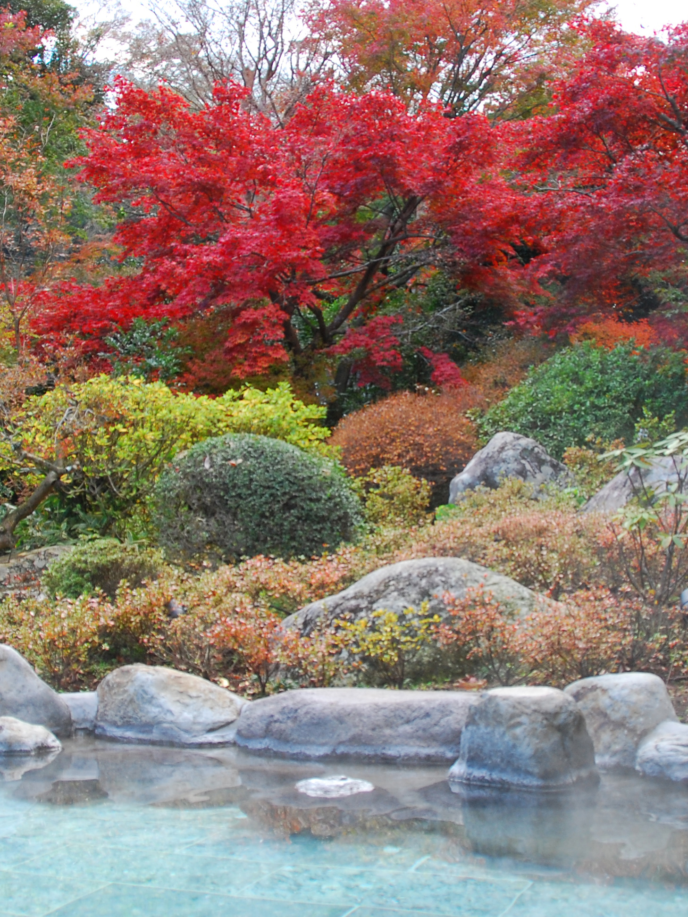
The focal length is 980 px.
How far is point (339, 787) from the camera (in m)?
4.38
